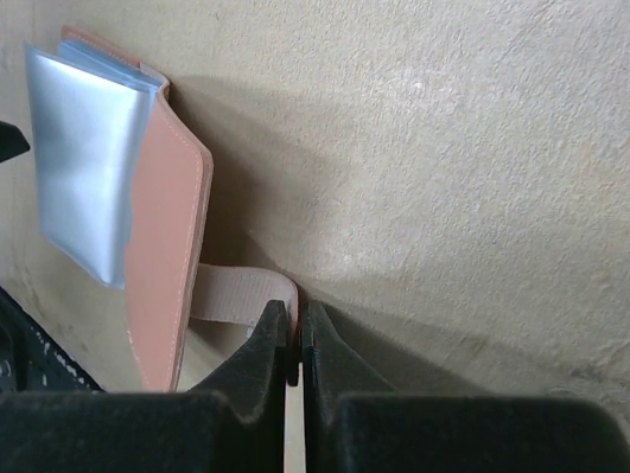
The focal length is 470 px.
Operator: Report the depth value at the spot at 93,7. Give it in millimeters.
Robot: 211 mm
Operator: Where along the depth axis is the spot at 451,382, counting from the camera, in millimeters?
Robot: 124 mm
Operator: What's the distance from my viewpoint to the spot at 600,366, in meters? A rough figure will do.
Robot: 0.10 m
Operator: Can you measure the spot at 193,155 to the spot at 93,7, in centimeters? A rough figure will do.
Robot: 13 cm
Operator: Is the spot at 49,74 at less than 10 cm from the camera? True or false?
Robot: false
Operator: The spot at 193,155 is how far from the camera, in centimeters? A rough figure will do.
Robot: 14 cm
